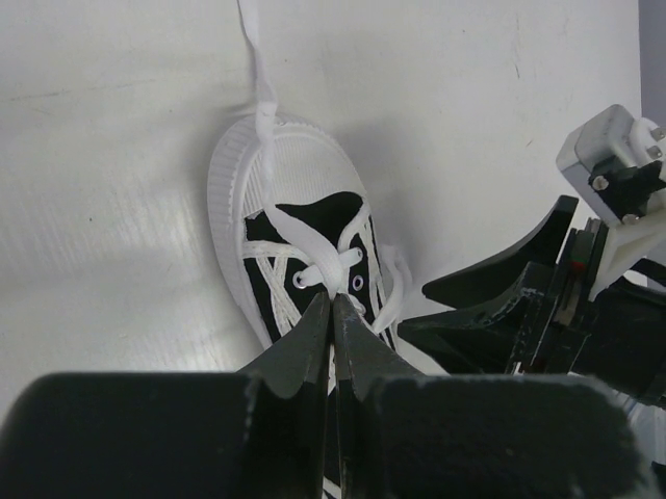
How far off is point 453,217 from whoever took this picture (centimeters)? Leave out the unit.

33.7

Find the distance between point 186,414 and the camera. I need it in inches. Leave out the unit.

1.2

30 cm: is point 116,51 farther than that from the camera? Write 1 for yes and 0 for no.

0

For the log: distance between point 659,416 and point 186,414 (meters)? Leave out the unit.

0.906

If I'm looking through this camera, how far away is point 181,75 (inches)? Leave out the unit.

8.1

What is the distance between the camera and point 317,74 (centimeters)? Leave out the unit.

25.1

